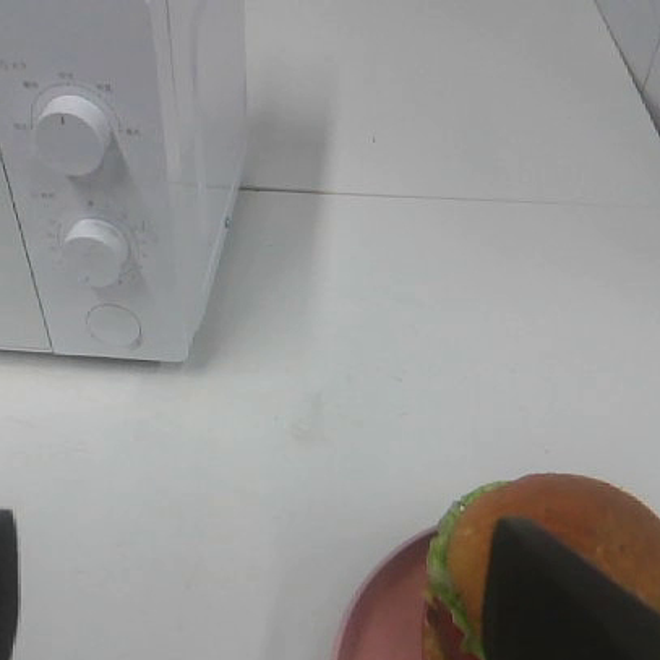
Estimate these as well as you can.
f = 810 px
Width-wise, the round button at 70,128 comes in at 3.7 centimeters.
